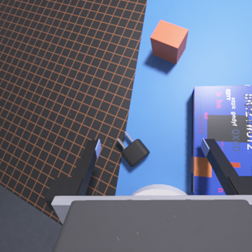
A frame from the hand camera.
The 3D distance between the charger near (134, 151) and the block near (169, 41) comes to 13.2 cm.
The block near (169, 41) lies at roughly 17.3 cm from the camera.
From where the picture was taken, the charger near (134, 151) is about 18.2 cm away.
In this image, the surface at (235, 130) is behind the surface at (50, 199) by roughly 4.7 cm.
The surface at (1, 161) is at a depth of 25.5 cm.
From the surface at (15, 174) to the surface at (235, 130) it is 29.8 cm.
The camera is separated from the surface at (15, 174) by 24.4 cm.
